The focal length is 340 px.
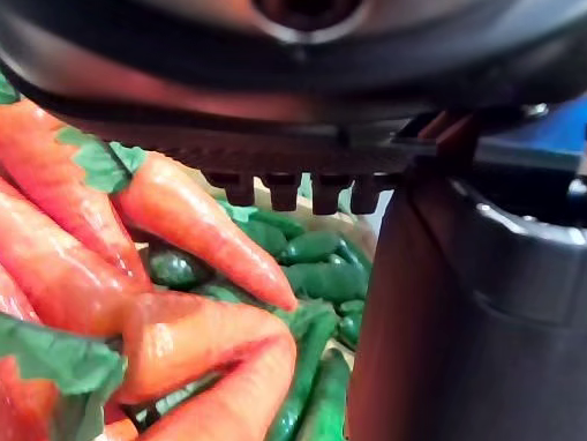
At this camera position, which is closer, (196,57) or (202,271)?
(196,57)

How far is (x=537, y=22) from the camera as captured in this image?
4.3 cm

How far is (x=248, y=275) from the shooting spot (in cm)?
21.3

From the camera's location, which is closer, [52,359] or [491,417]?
[491,417]

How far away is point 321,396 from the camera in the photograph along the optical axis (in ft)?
0.66

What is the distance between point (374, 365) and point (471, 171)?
39 mm

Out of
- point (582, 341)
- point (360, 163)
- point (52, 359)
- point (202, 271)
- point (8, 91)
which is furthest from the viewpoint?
point (202, 271)

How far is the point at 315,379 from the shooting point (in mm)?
215

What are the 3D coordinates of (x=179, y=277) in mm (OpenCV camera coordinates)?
(-65, 33, 195)

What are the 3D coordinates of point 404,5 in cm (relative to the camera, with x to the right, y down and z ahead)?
(1.4, -2.7, 4.3)

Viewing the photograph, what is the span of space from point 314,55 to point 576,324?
0.158 feet

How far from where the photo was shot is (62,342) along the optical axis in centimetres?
10.2

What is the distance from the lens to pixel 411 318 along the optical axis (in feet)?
0.18

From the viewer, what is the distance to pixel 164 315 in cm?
12.9

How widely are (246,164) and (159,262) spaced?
13.6cm

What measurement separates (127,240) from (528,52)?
16.7cm

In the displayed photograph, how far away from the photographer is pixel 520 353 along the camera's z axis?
44 mm

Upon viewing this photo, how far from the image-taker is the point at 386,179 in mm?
82

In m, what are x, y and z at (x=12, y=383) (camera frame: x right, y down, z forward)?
(-0.080, 0.046, 0.098)

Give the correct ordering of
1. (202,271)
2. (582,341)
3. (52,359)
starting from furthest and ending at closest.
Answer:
(202,271)
(52,359)
(582,341)

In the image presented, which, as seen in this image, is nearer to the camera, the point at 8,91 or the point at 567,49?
the point at 567,49
